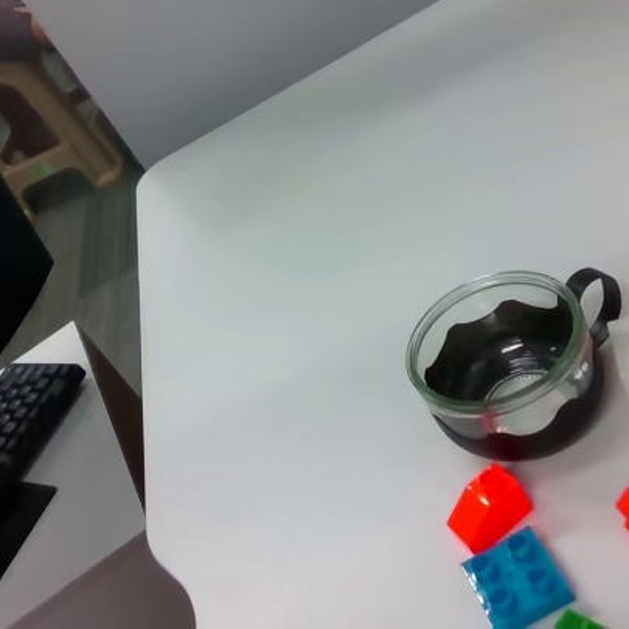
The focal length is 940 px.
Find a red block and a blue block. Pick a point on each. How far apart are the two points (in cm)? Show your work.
Red block: at (491, 505), depth ≈ 36.9 cm
Blue block: at (516, 578), depth ≈ 34.9 cm
Gap across the image ≈ 2.2 cm
Depth gap = 36.9 - 34.9 = 2.0 cm
Straight-line distance = √(gap across the image² + depth gap²) = √(2.2² + 2.0²) = 3.0 cm
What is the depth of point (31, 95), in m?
2.38
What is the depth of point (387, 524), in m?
0.41
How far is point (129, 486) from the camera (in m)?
0.81
